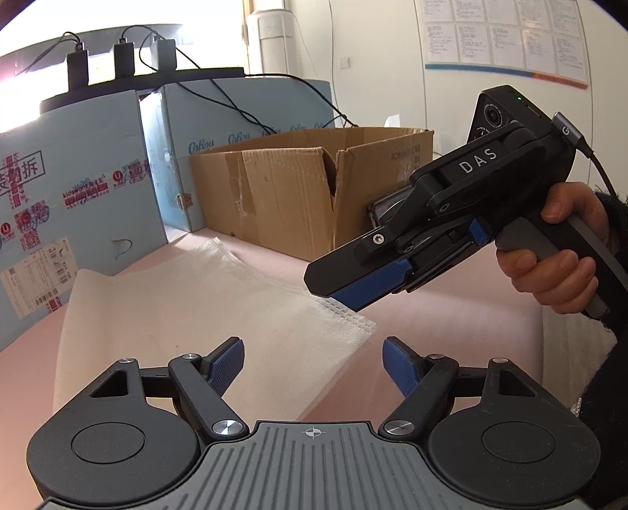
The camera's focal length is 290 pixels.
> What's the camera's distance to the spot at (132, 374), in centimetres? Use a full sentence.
Seen from the camera, the spot at (132, 374) lies at a depth of 8.1 cm.
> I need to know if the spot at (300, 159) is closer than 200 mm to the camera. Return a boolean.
False
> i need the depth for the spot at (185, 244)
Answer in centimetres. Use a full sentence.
Looking through the camera, the spot at (185, 244) is about 46.1 cm away.
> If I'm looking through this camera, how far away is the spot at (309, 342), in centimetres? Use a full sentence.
The range from the camera to the spot at (309, 342) is 23.9 cm.
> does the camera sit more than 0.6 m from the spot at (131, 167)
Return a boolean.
False
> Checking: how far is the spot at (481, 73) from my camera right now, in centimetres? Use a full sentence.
The z-distance from the camera to the spot at (481, 73) is 134.1 cm.
